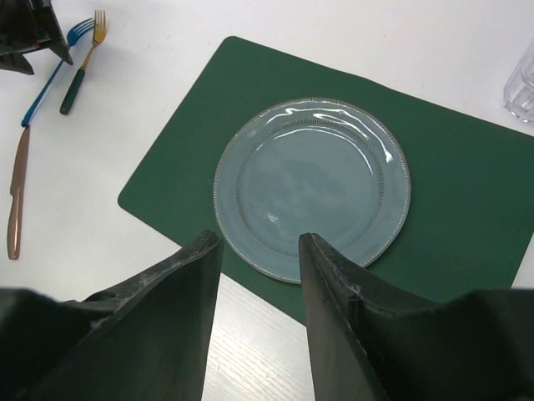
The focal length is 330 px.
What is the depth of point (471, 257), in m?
0.330
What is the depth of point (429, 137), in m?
0.377
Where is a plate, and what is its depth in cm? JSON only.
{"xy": [314, 164], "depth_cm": 38.9}
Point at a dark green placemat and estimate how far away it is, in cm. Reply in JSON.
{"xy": [464, 237], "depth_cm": 33.6}
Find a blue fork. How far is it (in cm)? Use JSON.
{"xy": [86, 25], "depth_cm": 55.9}
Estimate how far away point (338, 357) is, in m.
0.076
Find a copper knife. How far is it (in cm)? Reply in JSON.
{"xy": [21, 158], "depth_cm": 49.8}
